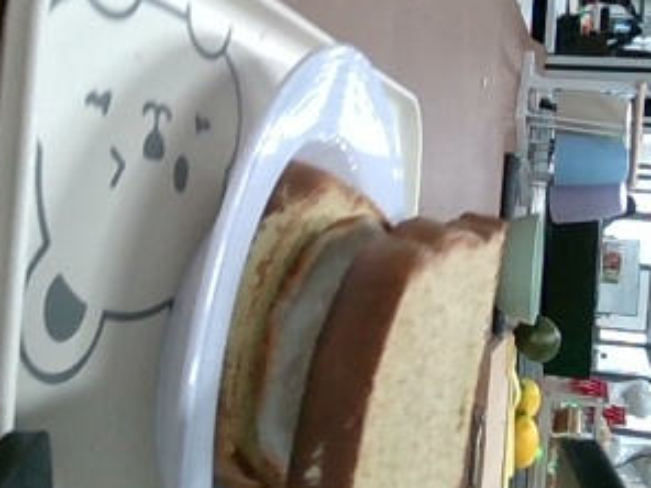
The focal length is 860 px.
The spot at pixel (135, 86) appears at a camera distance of 9 in.
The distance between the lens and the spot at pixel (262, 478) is 10 in.
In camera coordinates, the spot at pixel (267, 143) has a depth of 10 in.
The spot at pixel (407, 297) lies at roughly 9 in from the camera.
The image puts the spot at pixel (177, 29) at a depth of 9 in.
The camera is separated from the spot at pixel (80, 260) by 8 in.
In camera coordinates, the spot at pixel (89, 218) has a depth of 8 in.
